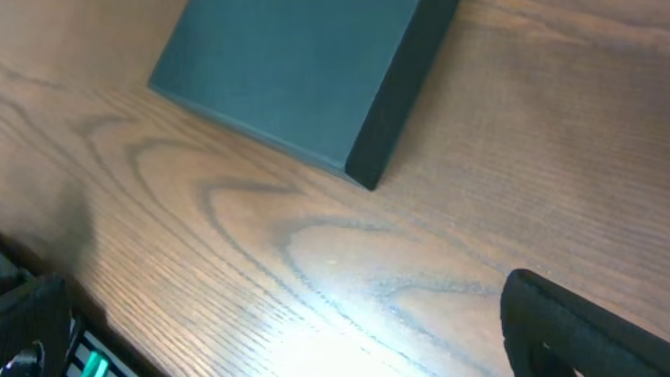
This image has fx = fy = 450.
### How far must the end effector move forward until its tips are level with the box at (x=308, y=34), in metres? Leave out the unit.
0.261

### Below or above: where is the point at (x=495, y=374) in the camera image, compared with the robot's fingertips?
below

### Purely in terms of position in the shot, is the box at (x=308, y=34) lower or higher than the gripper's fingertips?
higher

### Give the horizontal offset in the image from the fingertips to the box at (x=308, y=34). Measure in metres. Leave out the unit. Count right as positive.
+0.020

